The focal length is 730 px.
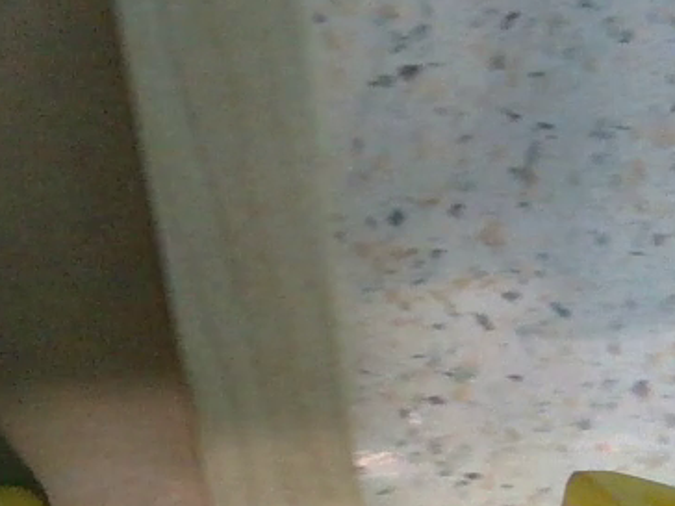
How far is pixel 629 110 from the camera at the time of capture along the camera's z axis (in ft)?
0.348

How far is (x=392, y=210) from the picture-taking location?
0.342 ft

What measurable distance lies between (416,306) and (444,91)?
32 millimetres

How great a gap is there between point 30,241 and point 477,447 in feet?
0.248

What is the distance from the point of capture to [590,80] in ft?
0.340

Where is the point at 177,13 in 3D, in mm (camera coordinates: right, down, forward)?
(-20, -29, 87)

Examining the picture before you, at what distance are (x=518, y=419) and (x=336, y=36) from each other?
0.067m

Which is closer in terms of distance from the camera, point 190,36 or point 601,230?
point 190,36

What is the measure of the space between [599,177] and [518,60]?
0.071ft

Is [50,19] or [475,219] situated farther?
[475,219]

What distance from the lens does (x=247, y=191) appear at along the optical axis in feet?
0.310

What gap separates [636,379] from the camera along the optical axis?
0.396 ft

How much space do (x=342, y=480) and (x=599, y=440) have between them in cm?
4.4

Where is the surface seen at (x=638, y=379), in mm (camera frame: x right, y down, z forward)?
(48, 20, 121)

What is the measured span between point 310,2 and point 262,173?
0.075 ft

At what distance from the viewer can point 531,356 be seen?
0.380 feet

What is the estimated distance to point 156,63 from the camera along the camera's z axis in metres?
0.088

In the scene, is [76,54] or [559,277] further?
[559,277]

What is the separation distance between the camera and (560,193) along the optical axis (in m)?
0.108

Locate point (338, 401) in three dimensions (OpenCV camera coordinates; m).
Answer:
(0.000, 0.021, 0.106)

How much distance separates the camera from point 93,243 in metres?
0.096
